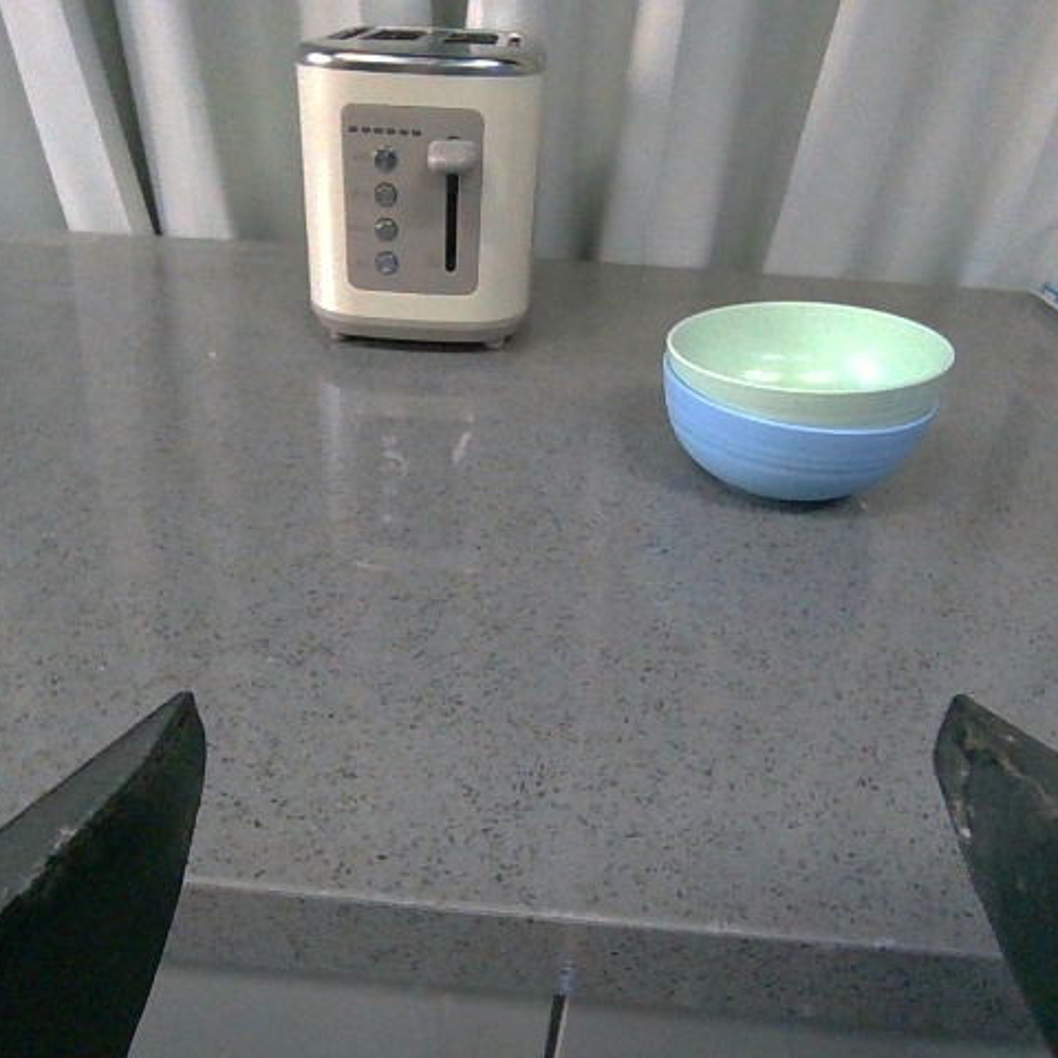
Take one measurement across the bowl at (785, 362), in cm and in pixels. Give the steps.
Actual size ≈ 12.7 cm
Opposite edges: (673, 364), (951, 364)
Apparent size = 951 - 673 = 278 px
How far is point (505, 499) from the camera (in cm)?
43.3
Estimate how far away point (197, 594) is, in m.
0.359
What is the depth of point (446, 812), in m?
0.268
